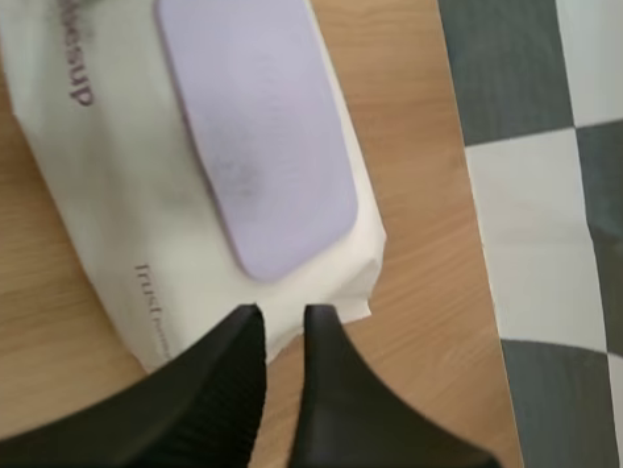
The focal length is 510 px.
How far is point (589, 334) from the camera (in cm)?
35.4
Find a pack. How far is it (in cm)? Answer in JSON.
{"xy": [117, 191], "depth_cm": 17.6}
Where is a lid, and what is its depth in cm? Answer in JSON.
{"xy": [254, 119], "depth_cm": 19.1}
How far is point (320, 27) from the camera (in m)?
0.319
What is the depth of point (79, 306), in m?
0.217
